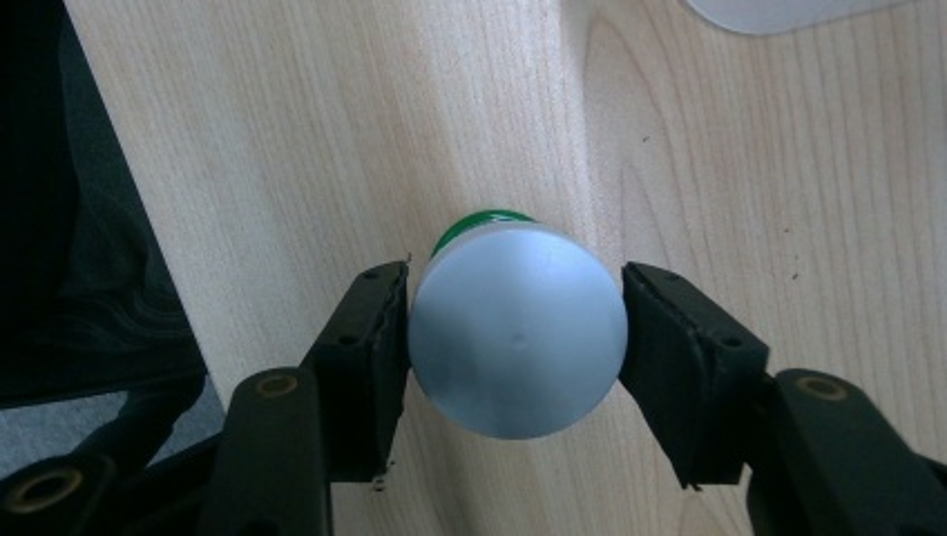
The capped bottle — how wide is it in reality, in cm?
It's about 3.8 cm across.
